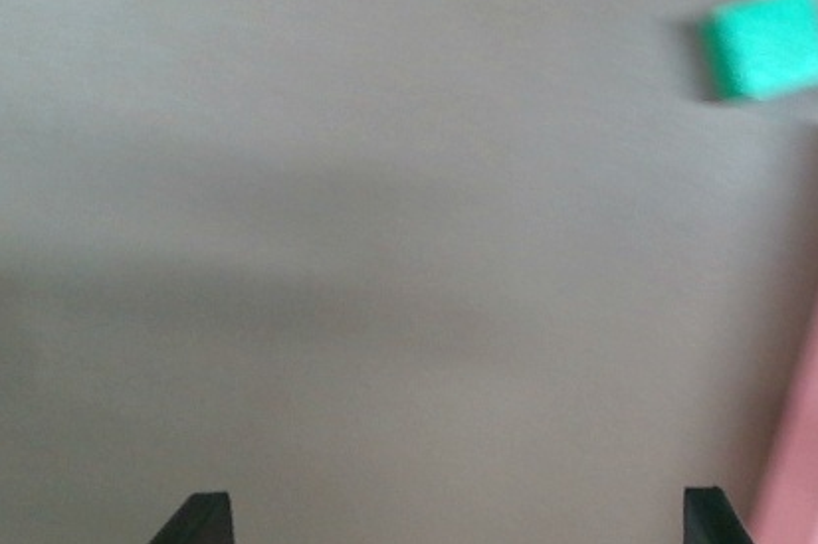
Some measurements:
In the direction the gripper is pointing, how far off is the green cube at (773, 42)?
It's 0.245 meters.
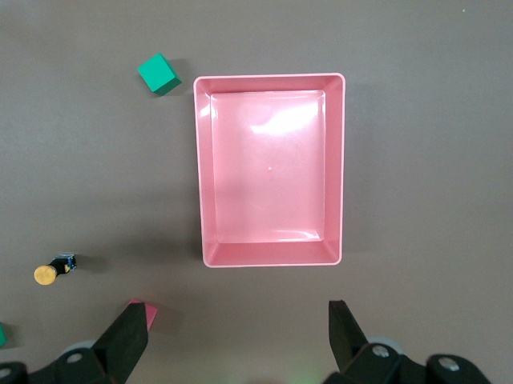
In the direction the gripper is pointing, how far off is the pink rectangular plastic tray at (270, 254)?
It's 0.409 meters.
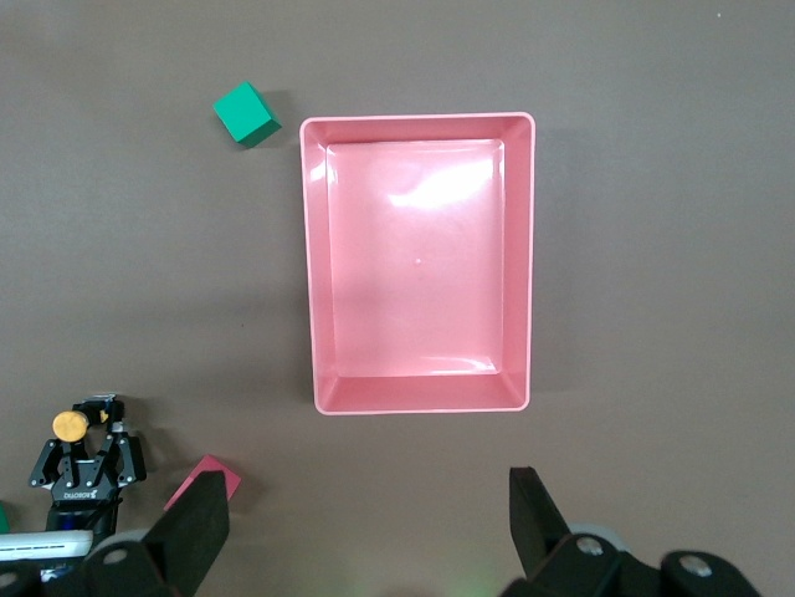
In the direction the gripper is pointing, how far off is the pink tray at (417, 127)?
It's 0.390 meters.
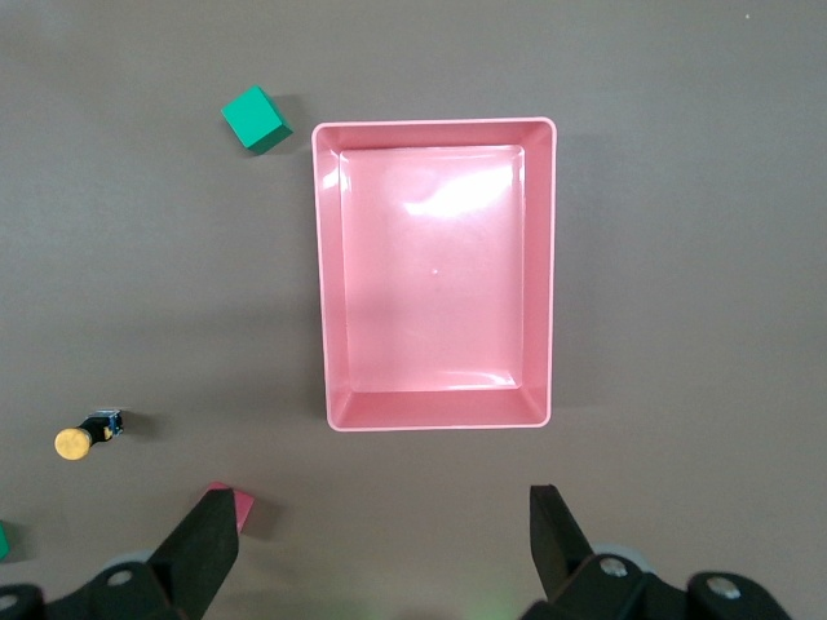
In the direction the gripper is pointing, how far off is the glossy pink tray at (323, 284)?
It's 0.374 meters.
